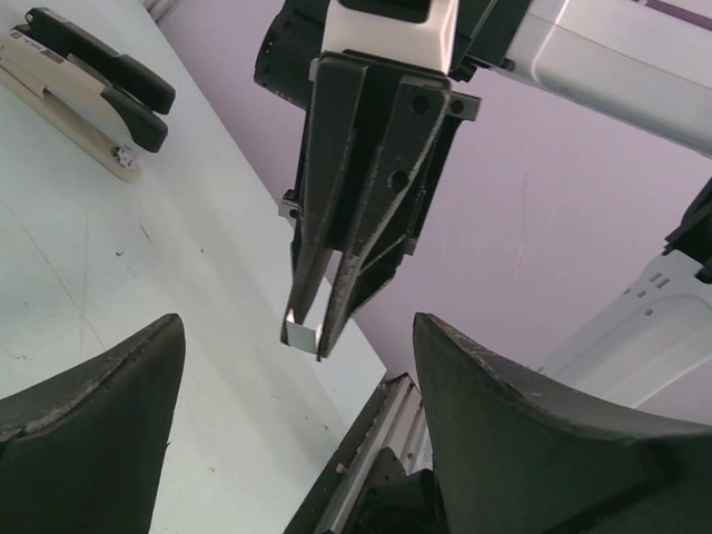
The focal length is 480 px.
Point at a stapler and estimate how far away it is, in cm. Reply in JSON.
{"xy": [89, 88], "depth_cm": 40.4}
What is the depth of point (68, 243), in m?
0.349
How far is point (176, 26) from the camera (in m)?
0.793
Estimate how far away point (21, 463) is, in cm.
6.2
